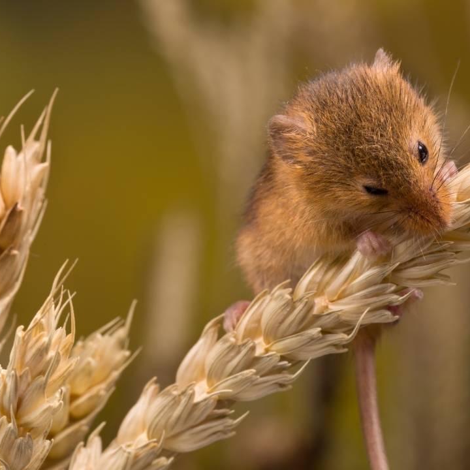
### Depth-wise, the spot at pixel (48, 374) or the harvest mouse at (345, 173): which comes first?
the spot at pixel (48, 374)

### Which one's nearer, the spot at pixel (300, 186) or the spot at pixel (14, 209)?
the spot at pixel (14, 209)

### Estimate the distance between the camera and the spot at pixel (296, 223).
~17 cm

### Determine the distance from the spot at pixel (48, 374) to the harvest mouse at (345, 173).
~5 cm

